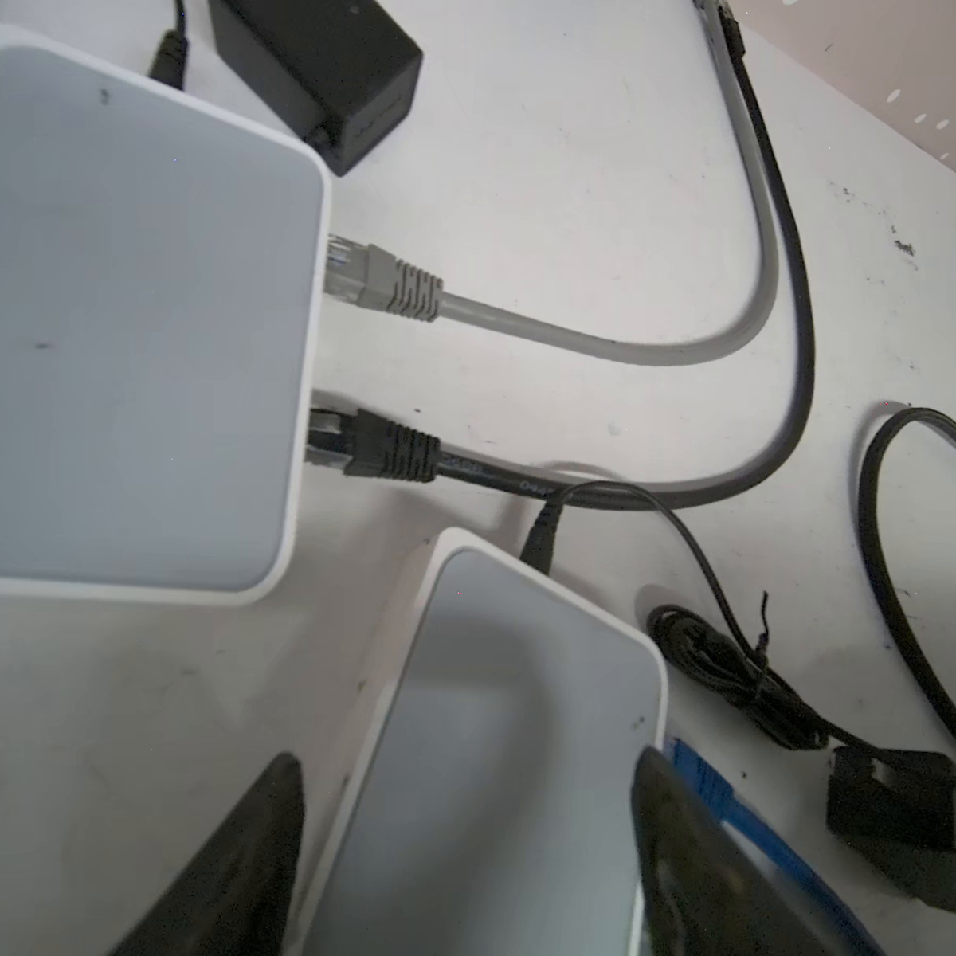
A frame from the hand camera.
Determine if the black adapter at 938,838 is positioned left of the end effector. True or false?
Answer:
False
What is the forward (approach-axis) distance from the jaw tips to the black adapter at 938,838? Roughly is fine.
Answer:
Projected onto the approach axis, the distance from the fingertips to the black adapter at 938,838 comes to 3 cm.
